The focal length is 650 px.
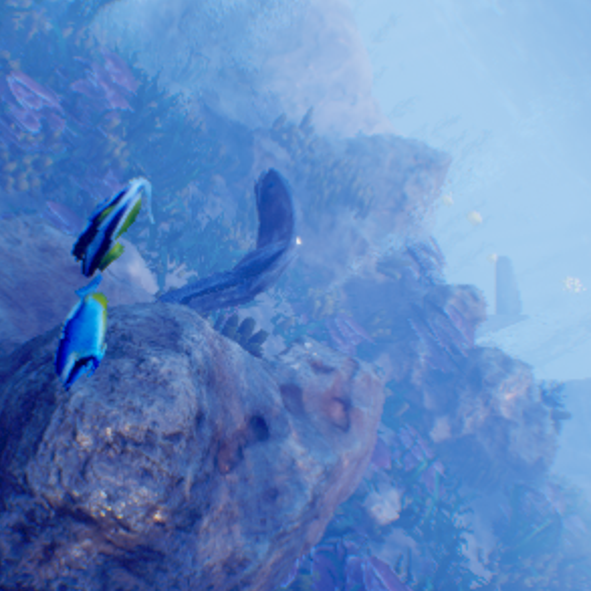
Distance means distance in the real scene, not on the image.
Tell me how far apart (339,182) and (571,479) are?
12715 mm

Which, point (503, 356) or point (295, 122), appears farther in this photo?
point (295, 122)

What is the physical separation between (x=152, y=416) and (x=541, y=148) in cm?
6266

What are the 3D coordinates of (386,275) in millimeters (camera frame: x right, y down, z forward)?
(1811, -363, 14101)

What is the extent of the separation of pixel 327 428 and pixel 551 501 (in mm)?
7150

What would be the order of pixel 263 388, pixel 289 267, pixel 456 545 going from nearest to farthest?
pixel 263 388
pixel 289 267
pixel 456 545

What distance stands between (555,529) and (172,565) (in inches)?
356

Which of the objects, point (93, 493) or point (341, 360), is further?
point (341, 360)

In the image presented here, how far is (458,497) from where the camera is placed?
39.9ft

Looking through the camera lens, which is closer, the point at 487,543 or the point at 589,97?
the point at 487,543

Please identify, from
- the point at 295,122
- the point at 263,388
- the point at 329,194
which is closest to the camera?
the point at 263,388

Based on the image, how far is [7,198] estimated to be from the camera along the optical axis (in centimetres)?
965

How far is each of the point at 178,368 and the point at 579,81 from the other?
3754cm

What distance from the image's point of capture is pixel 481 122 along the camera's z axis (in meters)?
85.3

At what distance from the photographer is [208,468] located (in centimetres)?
523

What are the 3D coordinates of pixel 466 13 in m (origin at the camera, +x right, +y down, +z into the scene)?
(11.42, -19.35, 48.56)

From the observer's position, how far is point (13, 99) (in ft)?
31.3

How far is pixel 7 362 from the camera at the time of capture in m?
5.33

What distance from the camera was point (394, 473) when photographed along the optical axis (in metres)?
11.5

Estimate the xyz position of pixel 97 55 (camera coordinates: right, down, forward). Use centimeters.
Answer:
(-388, -459, 1243)

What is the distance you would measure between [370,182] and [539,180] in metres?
67.5

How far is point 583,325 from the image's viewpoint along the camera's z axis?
40835mm

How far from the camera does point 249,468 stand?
19.3 feet
